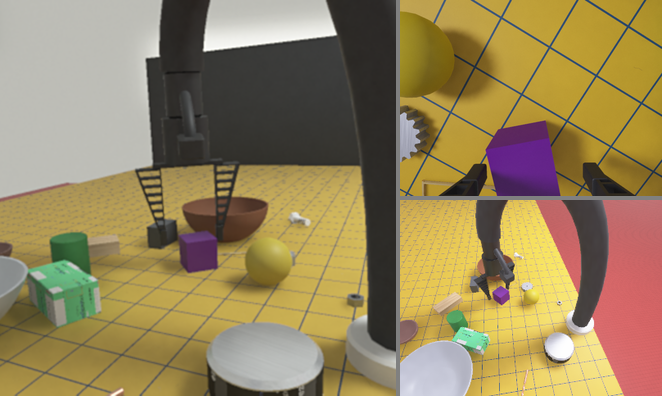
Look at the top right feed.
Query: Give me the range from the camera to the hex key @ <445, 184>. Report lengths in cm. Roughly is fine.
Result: 17 centimeters or so.
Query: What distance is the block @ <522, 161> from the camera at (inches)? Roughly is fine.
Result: Somewhere near 5 inches.
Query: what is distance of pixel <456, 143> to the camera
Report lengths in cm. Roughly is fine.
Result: Roughly 17 centimeters.
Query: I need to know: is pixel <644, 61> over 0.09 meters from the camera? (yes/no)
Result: yes
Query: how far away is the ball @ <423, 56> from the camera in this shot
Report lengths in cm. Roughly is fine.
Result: It's roughly 11 centimeters from the lens.
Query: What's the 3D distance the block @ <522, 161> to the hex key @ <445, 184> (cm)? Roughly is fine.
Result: Around 9 centimeters.
